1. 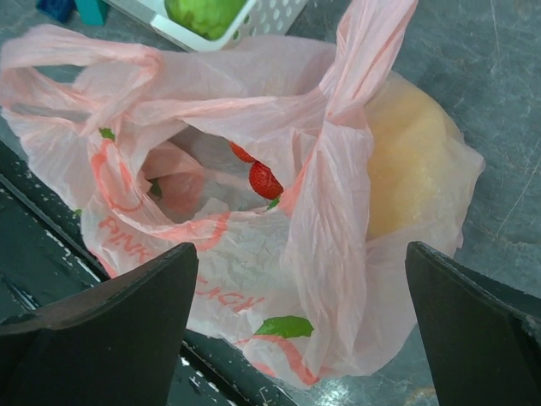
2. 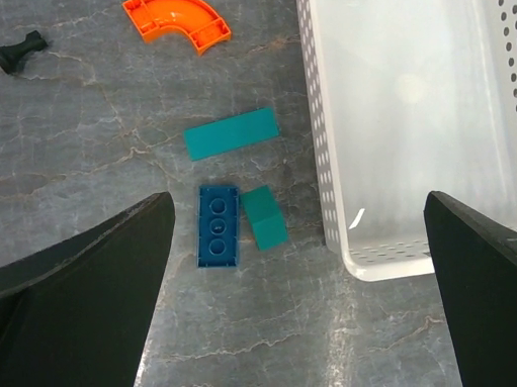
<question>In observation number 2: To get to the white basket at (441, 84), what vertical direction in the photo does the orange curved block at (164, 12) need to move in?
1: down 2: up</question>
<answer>1</answer>
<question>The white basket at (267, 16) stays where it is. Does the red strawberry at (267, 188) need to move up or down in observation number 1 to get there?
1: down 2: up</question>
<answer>2</answer>
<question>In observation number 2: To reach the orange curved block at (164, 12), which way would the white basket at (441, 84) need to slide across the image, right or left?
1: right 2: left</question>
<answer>2</answer>
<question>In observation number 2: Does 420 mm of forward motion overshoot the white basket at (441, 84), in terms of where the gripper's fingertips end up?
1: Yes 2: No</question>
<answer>1</answer>
